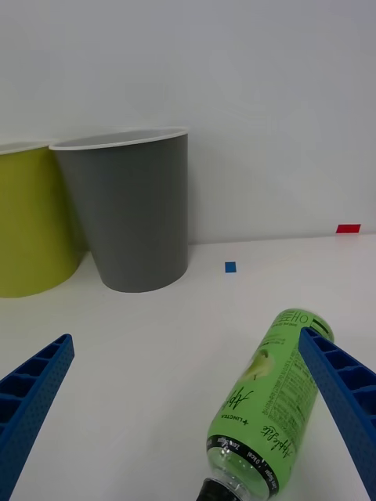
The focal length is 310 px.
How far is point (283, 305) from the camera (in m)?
0.432
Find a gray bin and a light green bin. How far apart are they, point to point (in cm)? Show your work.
Gray bin: at (132, 220), depth ~ 43.2 cm
Light green bin: at (32, 226), depth ~ 47.5 cm
Gap across the image ~ 16.3 cm
Depth gap = 47.5 - 43.2 = 4.3 cm
Straight-line distance = sqrt(gap across the image**2 + depth gap**2) = sqrt(16.3**2 + 4.3**2) = 16.9 cm
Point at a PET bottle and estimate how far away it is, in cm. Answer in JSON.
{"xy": [270, 408], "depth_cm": 22.4}
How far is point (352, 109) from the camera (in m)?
0.523
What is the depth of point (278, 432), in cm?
21.2
